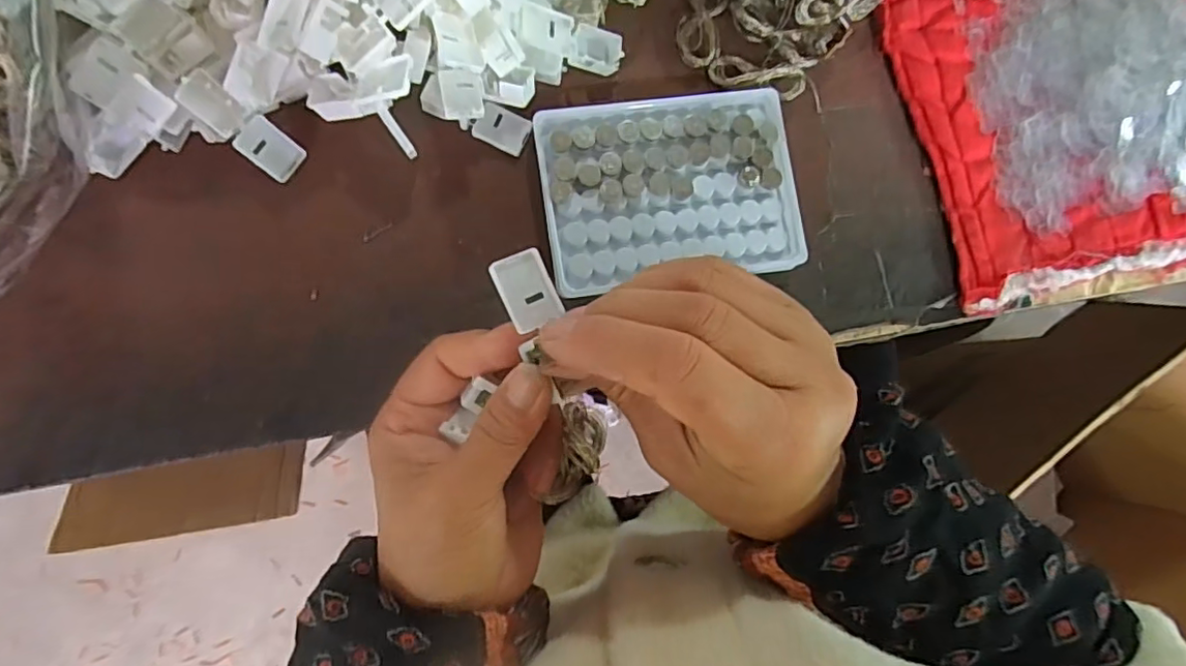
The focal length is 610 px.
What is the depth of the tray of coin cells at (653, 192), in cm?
32.0
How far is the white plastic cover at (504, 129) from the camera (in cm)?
31.4
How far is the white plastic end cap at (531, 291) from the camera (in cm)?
22.1
